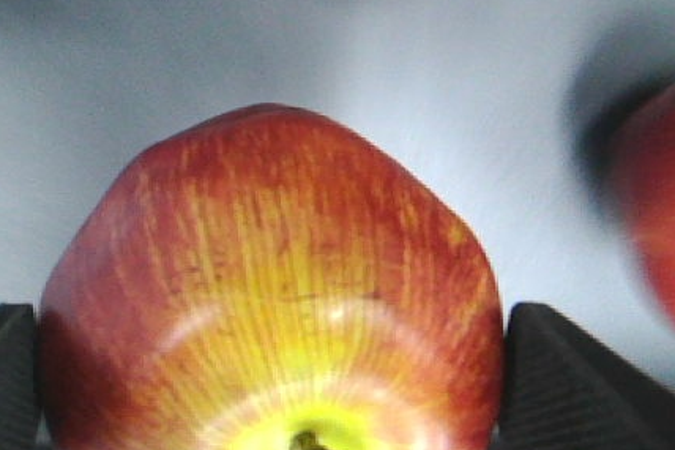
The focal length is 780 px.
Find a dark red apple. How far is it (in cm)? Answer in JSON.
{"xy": [270, 324], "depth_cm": 9.7}
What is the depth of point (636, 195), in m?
0.232
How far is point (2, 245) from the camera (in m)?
0.301
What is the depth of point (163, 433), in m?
0.100
